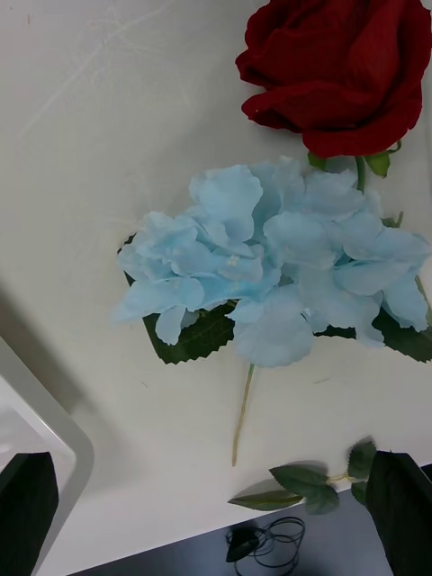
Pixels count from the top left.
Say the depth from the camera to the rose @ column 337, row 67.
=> 14 centimeters
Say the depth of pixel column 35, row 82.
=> 19 centimeters
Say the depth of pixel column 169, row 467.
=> 34 centimeters
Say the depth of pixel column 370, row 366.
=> 29 centimeters
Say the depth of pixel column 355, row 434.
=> 33 centimeters
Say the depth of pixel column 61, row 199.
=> 22 centimeters
